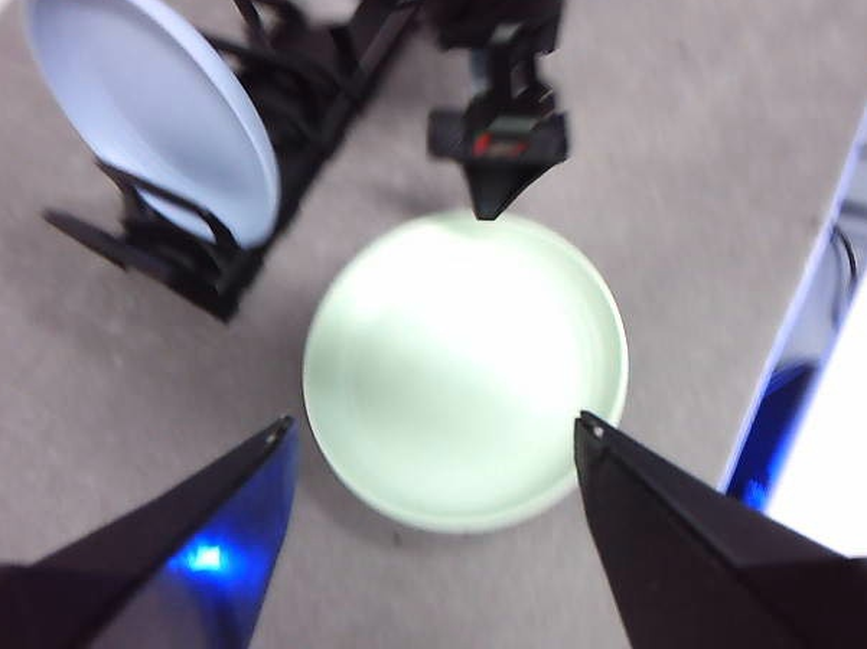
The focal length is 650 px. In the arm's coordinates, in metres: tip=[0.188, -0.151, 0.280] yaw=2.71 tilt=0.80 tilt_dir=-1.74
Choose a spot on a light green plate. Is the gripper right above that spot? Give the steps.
Light green plate: at (462, 368)
Spot straight below the gripper: (560, 533)
Gap right in the image ≈ -0.053 m
Gap up in the image ≈ 0.101 m
Image right, in the arm's axes = (cos(yaw), sin(yaw)) = (cos(2.71), sin(2.71)) = (-0.908, 0.418)
Image up, in the arm's axes = (-sin(yaw), cos(yaw)) = (-0.418, -0.908)
Move = gap right × image right + gap up × image up = -0.053 × (-0.908, 0.418) + 0.101 × (-0.418, -0.908) = (0.006, -0.114) m
Goal = tip + move = (0.188, -0.151) + (0.006, -0.114) = (0.194, -0.265) m
Length of the move = √(0.006² + (-0.114)²) = 0.114 m
Lined up (within 0.02 m)? 0.114 ≥ 0.02, so no
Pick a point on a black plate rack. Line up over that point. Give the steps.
Black plate rack: at (182, 253)
Spot straight below the gripper: (560, 533)
Gap right in the image ≈ -0.255 m
Gap up in the image ≈ 0.198 m
Image right, in the arm's axes = (cos(yaw), sin(yaw)) = (cos(2.71), sin(2.71)) = (-0.908, 0.418)
Image up, in the arm's axes = (-sin(yaw), cos(yaw)) = (-0.418, -0.908)
Move = gap right × image right + gap up × image up = -0.255 × (-0.908, 0.418) + 0.198 × (-0.418, -0.908) = (0.149, -0.286) m
Goal = tip + move = (0.188, -0.151) + (0.149, -0.286) = (0.337, -0.437) m
Length of the move = √(0.149² + (-0.286)²) = 0.322 m
Already lined up (within 0.02 m)? 0.322 ≥ 0.02, so no
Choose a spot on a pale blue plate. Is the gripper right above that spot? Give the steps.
Pale blue plate: at (153, 87)
Spot straight below the gripper: (560, 533)
Gap right in the image ≈ -0.233 m
Gap up in the image ≈ 0.277 m
Image right, in the arm's axes = (cos(yaw), sin(yaw)) = (cos(2.71), sin(2.71)) = (-0.908, 0.418)
Image up, in the arm's axes = (-sin(yaw), cos(yaw)) = (-0.418, -0.908)
Move = gap right × image right + gap up × image up = -0.233 × (-0.908, 0.418) + 0.277 × (-0.418, -0.908) = (0.096, -0.349) m
Goal = tip + move = (0.188, -0.151) + (0.096, -0.349) = (0.284, -0.500) m
Length of the move = √(0.096² + (-0.349)²) = 0.362 m
Lined up (within 0.02 m)? 0.362 ≥ 0.02, so no
